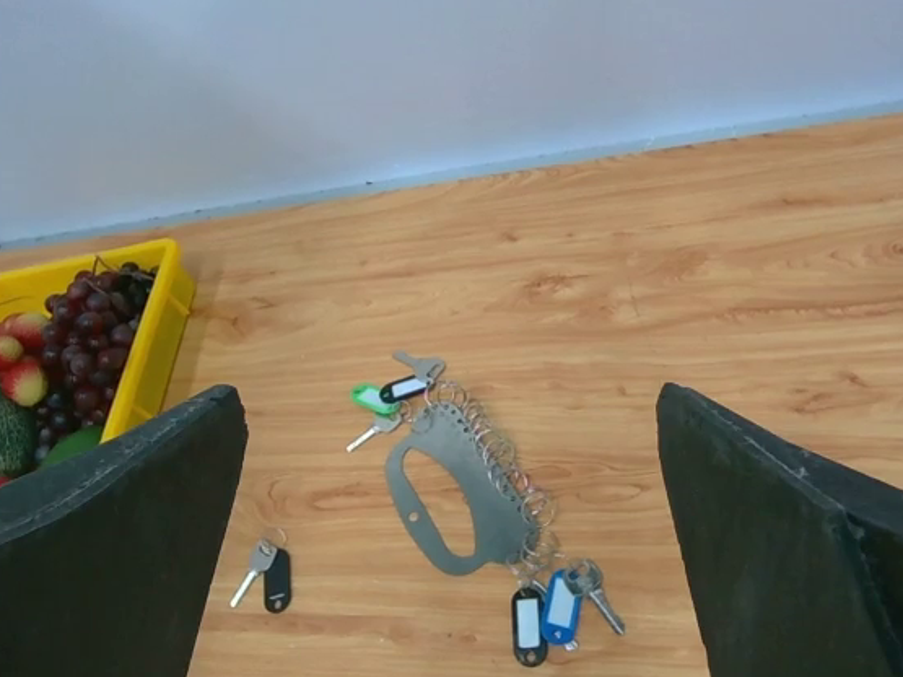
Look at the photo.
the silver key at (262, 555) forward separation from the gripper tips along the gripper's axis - 12 cm.
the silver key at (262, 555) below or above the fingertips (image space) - Below.
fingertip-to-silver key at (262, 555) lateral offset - 14 cm left.
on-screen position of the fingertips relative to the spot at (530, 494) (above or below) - Above.
